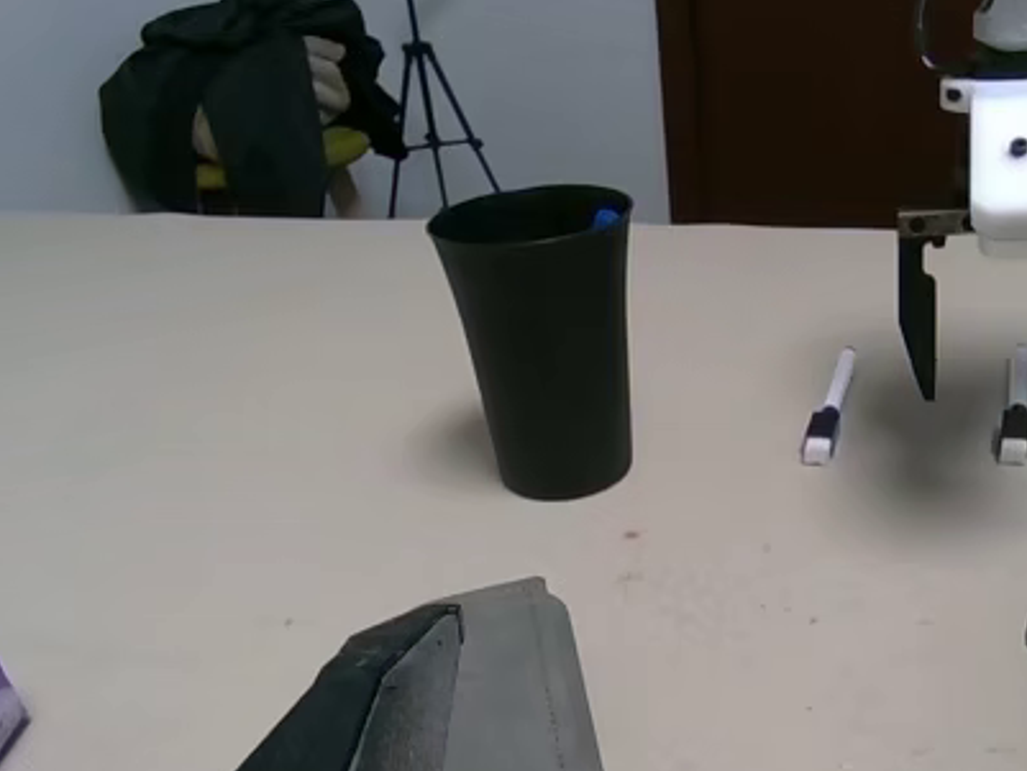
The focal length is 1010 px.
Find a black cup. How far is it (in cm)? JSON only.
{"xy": [531, 254], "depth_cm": 36.0}
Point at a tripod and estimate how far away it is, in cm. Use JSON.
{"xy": [423, 67], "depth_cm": 221.0}
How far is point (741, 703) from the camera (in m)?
0.315
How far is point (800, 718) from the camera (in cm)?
30.7
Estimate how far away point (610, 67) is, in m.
2.138
